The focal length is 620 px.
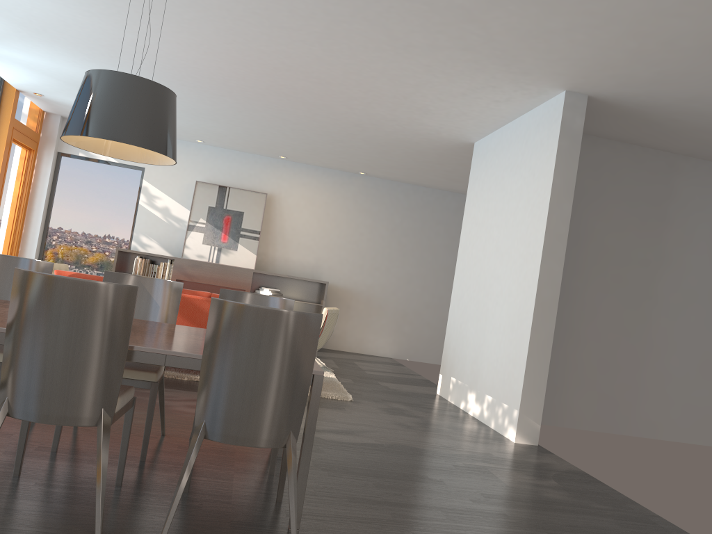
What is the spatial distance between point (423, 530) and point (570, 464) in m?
2.35

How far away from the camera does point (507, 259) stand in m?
6.14

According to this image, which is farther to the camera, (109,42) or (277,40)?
(109,42)

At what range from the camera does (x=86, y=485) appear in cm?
285

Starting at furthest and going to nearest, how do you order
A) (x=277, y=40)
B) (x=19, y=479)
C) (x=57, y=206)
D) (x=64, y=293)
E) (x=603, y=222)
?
(x=57, y=206) > (x=603, y=222) > (x=277, y=40) > (x=19, y=479) > (x=64, y=293)

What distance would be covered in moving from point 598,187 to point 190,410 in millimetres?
4778

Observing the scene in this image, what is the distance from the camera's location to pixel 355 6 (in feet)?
14.9

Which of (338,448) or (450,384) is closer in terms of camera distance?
(338,448)

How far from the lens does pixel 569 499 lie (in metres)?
3.88

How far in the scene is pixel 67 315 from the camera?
2352 millimetres

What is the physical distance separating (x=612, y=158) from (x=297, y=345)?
5.37 m

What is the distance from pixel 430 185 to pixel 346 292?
2417 millimetres

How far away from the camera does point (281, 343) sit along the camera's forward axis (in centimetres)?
250

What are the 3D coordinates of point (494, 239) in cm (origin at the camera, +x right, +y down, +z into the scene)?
(147, -24, 658)

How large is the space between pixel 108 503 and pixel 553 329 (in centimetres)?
397

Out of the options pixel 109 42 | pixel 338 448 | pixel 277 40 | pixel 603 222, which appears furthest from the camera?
pixel 603 222

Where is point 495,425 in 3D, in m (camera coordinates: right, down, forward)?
(1.31, 1.54, 5.79)

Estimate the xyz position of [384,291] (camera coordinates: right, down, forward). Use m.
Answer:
(0.50, 0.54, 11.05)

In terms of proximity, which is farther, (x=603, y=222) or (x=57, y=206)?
(x=57, y=206)

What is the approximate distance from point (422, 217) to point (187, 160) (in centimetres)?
424

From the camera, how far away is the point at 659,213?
680 centimetres

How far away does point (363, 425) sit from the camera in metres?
5.10

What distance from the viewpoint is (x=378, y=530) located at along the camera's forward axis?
288 cm
